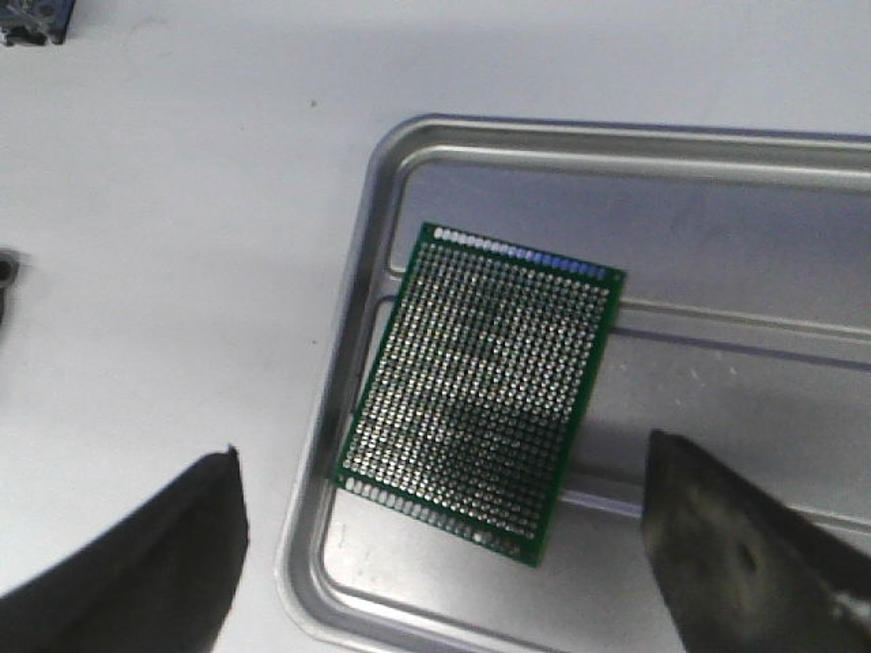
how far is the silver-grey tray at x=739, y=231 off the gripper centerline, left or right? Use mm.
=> right: 77
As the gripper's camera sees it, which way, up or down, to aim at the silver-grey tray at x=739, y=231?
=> up
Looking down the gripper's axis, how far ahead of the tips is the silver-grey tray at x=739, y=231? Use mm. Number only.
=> 76
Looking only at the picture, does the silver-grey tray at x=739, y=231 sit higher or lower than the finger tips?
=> higher
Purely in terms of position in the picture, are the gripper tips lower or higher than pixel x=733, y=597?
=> higher
